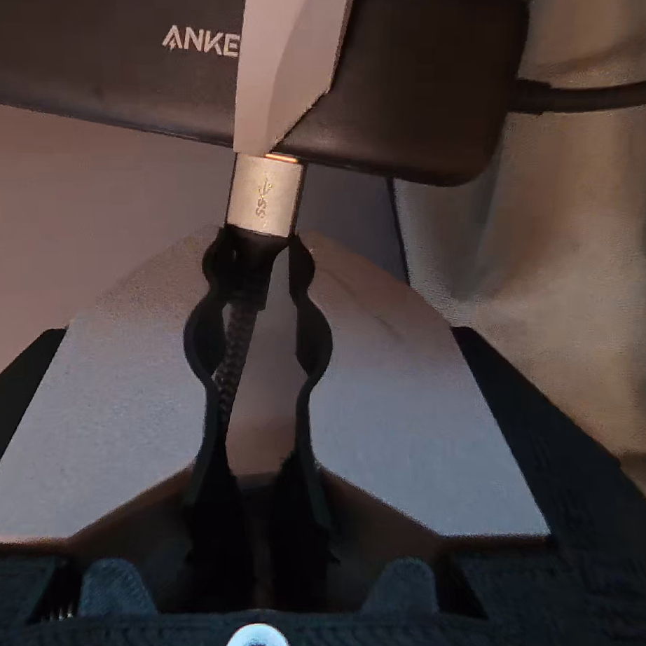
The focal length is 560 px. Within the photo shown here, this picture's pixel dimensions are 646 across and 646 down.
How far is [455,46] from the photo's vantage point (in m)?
0.105

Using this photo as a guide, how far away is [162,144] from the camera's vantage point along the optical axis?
222 millimetres

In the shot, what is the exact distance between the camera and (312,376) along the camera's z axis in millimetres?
105

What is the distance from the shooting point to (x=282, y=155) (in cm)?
11.4

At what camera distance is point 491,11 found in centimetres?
10.3

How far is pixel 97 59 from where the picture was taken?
0.353 feet

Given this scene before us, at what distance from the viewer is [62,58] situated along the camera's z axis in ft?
0.354

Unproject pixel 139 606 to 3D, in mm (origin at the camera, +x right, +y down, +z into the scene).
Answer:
(-19, 28, 58)

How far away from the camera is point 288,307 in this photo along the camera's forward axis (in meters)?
0.232

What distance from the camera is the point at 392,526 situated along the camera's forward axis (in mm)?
69
